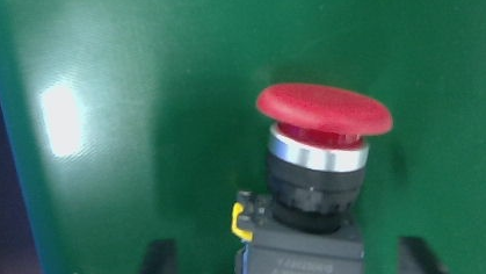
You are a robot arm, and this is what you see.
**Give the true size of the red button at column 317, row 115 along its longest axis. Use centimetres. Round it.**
4

